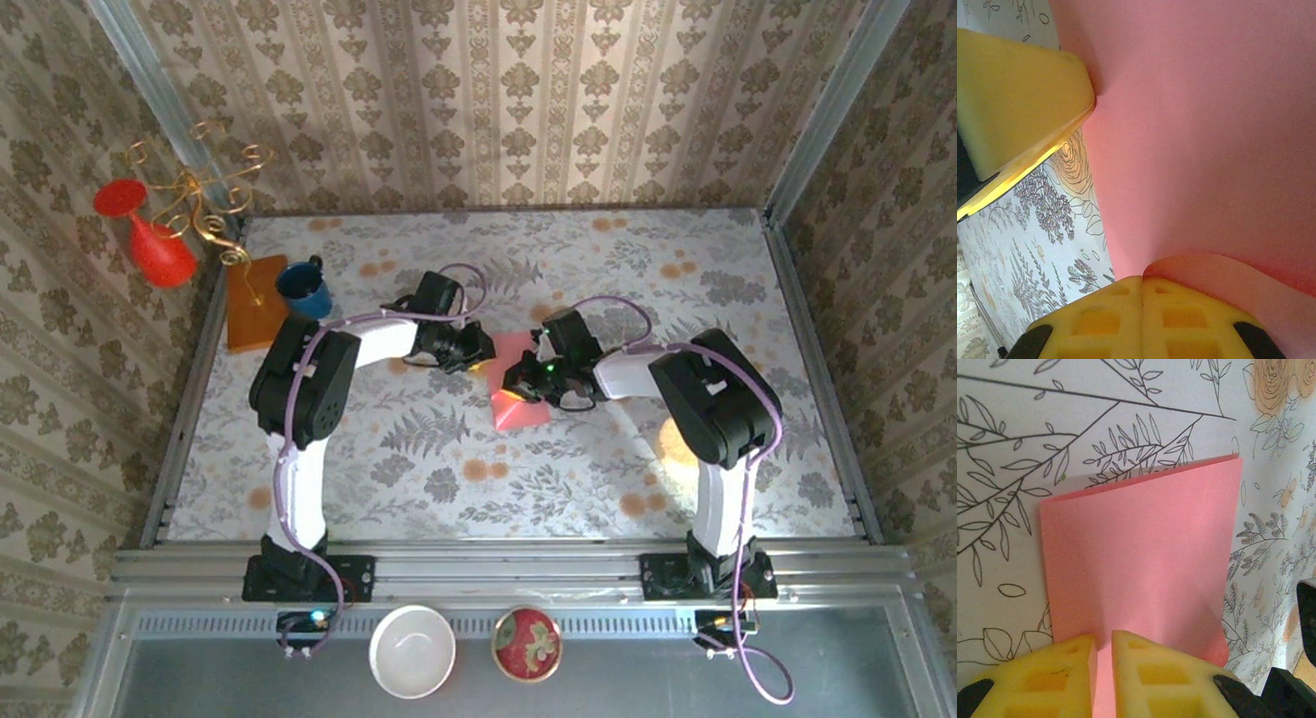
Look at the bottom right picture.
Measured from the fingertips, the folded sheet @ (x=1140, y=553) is 3.2 cm away.
